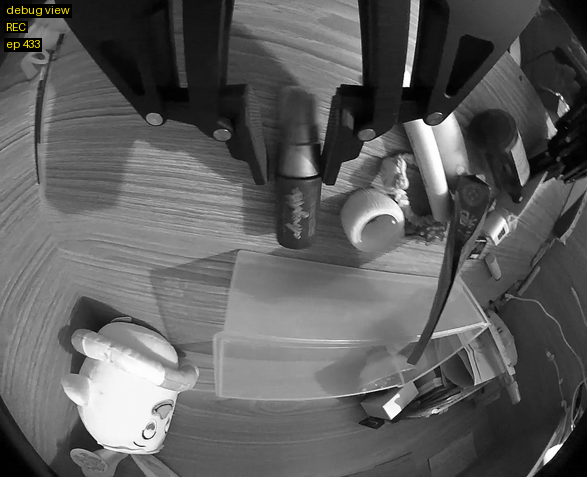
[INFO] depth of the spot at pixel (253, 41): 82 millimeters
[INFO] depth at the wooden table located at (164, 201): 133 millimeters
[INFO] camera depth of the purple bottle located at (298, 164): 100 millimeters
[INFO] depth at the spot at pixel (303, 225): 121 millimeters
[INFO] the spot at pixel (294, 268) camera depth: 166 millimeters
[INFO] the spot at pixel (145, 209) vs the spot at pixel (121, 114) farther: The spot at pixel (145, 209)
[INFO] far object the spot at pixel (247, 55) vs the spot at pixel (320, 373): The spot at pixel (320, 373)
